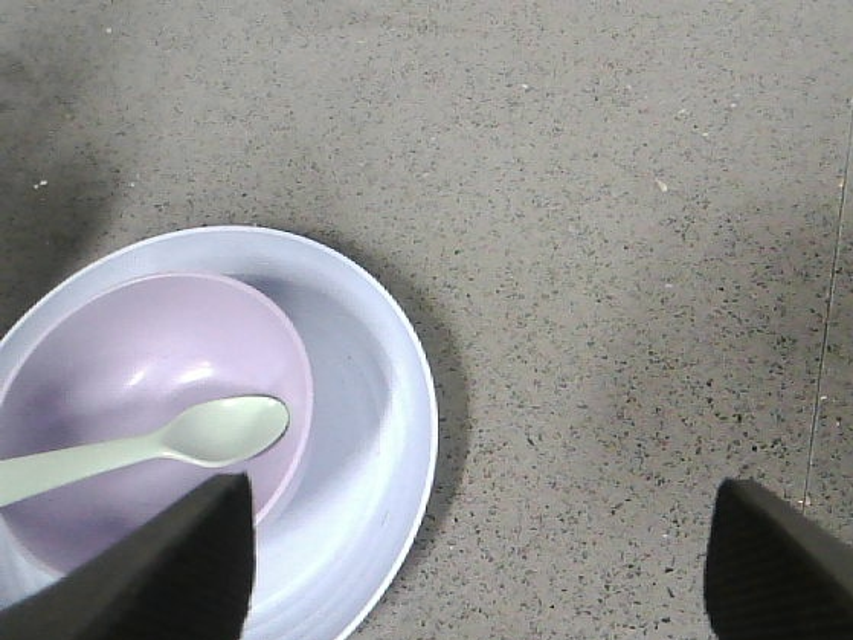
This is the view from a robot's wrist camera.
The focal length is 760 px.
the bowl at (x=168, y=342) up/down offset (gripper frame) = down: 2.4 in
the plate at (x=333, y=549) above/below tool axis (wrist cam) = down: 5.2 in
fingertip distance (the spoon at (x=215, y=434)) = 9.8 in
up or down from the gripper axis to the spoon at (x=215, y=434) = down
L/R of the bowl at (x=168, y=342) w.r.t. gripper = left
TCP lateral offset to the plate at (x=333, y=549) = left: 2.6 in
